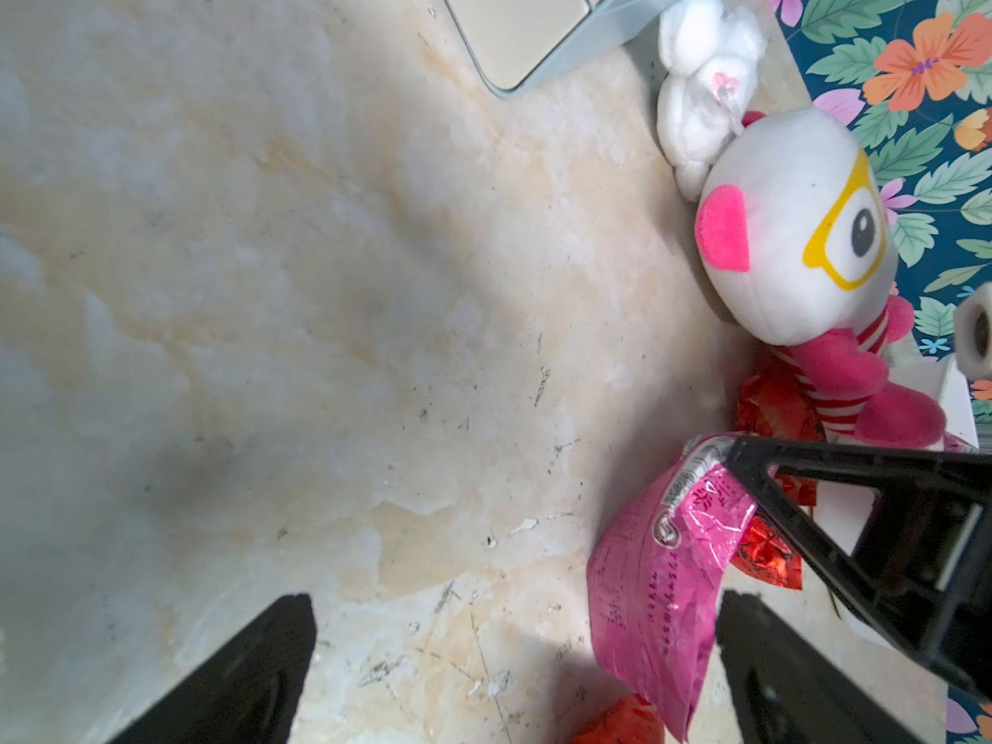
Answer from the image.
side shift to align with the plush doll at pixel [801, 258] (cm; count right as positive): 12.6
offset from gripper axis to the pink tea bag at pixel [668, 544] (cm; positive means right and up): 5.6, -4.6
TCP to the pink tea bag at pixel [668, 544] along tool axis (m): 0.060
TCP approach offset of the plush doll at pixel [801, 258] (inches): 5.3
